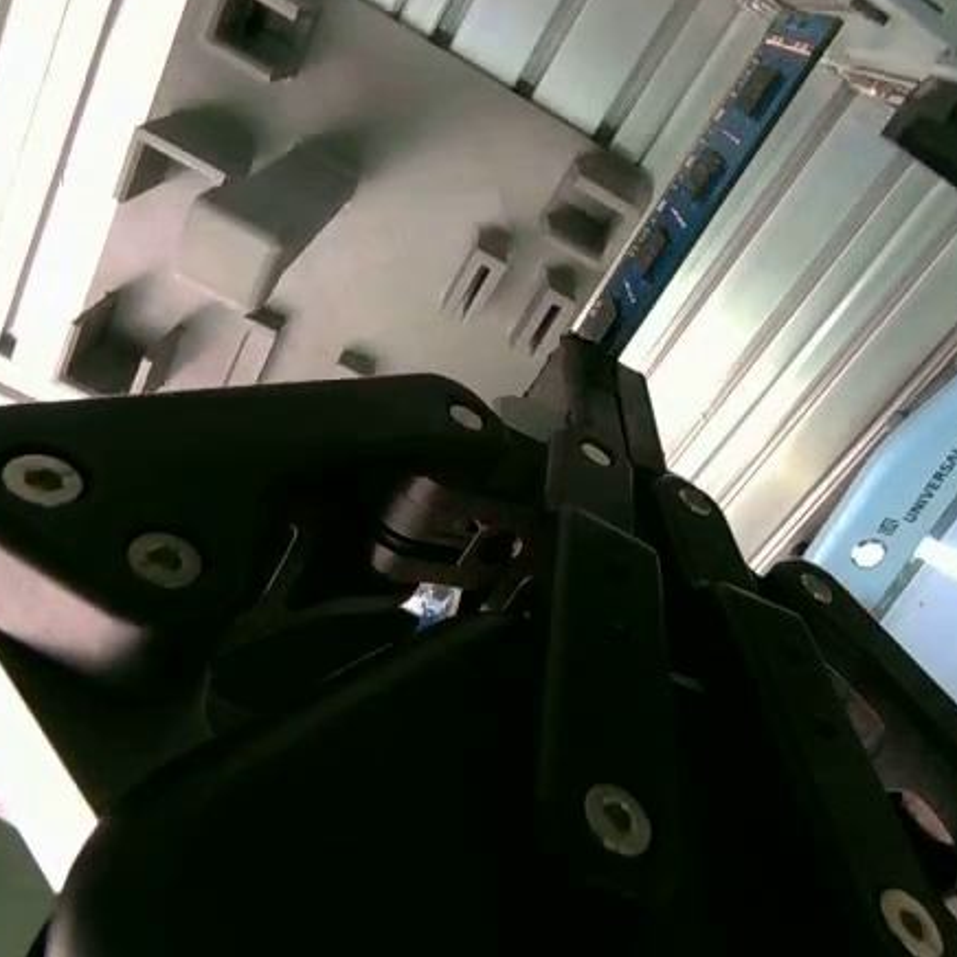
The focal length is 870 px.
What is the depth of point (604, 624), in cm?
8.6
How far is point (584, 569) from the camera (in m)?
0.093
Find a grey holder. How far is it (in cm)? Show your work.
Pixel: (209, 143)
Edge pixels: (127, 159), (252, 138)
Apparent span = √((252 - 127)² + (159 - 138)²) = 127 px
Real span ≈ 5.4 cm
Distance from the camera = focal length · real span / apparent span = 870 · 5.4 / 127 = 37.0 cm
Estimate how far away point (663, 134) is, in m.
0.378
